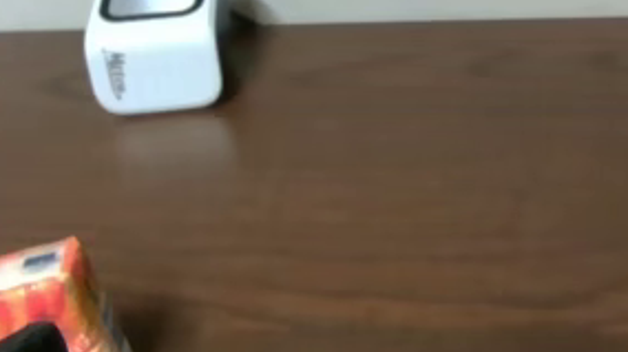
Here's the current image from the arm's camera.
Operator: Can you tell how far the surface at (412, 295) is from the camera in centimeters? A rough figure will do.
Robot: Around 34 cm
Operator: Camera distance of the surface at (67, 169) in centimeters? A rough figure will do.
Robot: Around 48 cm
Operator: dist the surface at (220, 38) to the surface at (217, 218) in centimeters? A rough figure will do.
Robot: Around 15 cm
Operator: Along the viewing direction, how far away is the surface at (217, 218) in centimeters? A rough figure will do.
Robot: Around 42 cm
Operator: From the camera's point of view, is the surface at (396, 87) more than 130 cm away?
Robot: No
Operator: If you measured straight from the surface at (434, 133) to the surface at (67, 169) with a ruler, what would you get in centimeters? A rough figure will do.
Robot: Around 23 cm
